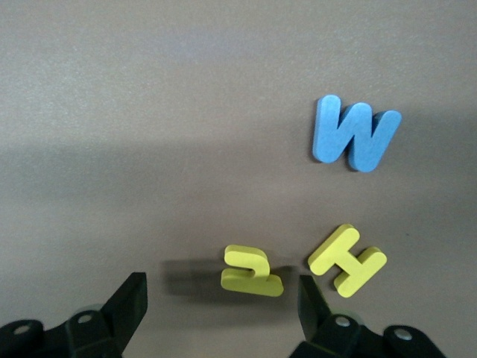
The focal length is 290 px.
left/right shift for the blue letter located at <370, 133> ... Right by 7 centimetres
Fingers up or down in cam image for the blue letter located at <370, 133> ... Up
